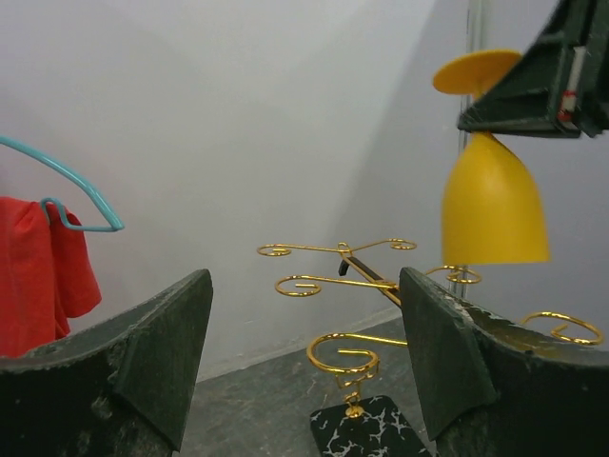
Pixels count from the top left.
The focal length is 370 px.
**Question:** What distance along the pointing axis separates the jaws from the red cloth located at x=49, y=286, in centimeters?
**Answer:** roughly 10.5 cm

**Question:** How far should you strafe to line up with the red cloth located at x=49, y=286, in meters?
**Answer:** left: 0.249 m

